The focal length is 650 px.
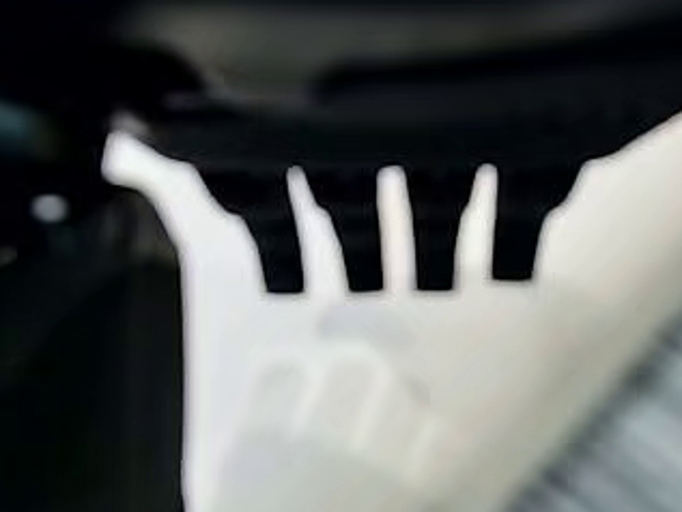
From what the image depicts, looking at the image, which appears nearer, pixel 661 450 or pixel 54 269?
pixel 54 269

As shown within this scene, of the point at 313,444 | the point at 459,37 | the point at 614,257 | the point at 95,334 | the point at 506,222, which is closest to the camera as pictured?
the point at 459,37

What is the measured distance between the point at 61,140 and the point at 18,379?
24mm

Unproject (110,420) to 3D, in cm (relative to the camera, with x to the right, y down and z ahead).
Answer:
(-2.7, 2.0, 8.1)

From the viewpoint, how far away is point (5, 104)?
6.7cm

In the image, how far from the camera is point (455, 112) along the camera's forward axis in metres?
0.066

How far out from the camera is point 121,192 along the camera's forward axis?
0.251ft

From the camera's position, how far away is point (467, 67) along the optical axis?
0.193 feet

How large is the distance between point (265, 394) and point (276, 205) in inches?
6.40

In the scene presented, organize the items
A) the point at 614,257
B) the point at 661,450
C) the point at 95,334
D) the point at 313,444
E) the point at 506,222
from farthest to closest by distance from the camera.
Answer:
the point at 661,450 > the point at 614,257 > the point at 313,444 > the point at 506,222 > the point at 95,334

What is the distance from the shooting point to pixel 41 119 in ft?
0.223

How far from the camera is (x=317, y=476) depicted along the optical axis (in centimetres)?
25.8

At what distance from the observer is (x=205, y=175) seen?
0.357 feet

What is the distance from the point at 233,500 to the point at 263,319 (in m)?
0.073

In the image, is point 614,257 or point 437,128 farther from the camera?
point 614,257

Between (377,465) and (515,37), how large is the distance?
0.238 meters

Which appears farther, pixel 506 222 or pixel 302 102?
pixel 506 222

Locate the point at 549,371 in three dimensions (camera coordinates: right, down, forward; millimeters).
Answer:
(104, 57, 310)

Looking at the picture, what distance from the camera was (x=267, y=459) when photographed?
0.255 metres

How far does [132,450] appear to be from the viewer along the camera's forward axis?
0.283 ft

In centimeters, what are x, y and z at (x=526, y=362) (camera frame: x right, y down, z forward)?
(8.8, 5.0, 29.7)

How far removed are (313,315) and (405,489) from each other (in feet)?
0.284
